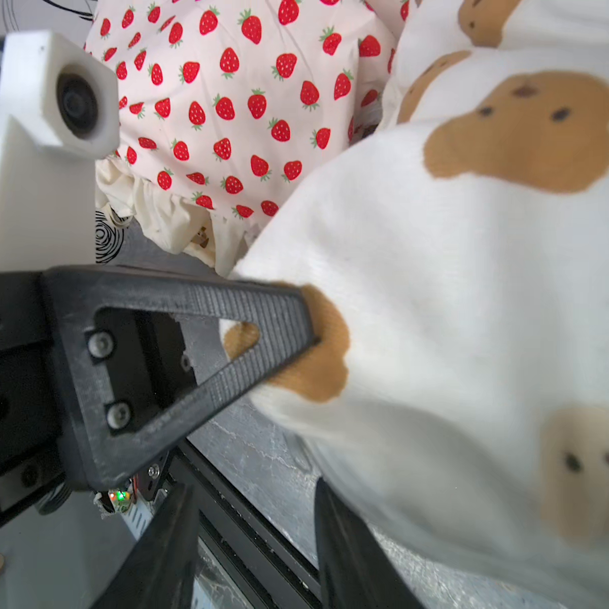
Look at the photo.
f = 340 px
Query: is the fabric at pixel (516, 255) more right than the gripper fingers
[a] Yes [b] No
Result: a
Query: how much the gripper must go left-right, up-down and front-back for touching the strawberry pillowcase at pixel (252, 83)?
[a] left: 0.5 cm / up: 11.4 cm / forward: 27.1 cm [b] left: 0.5 cm / down: 11.4 cm / forward: 27.1 cm
Result: a
Query: How far ahead of the fingertips is the fabric at pixel (516, 255), measured along the gripper's pointing direction? Measure in cm.
Result: 0.7 cm.
Query: My camera shows the fabric at pixel (516, 255); should I move up or down in this frame to point straight at it?
[a] down [b] up
Result: b
